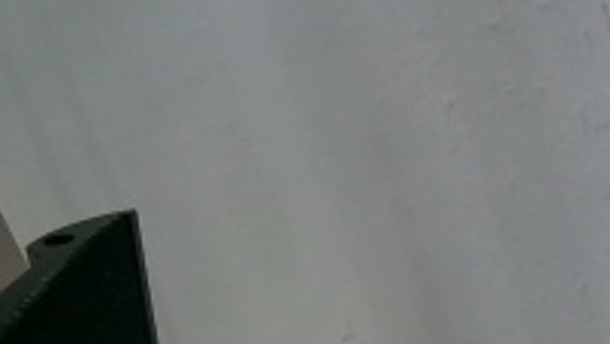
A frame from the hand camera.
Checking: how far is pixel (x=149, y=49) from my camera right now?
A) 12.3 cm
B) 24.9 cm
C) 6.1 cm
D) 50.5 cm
B
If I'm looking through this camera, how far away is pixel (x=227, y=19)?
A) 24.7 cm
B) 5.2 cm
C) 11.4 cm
A
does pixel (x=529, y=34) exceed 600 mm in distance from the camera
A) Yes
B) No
B
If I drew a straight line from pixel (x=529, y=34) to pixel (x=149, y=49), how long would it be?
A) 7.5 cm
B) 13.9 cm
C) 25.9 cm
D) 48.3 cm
B
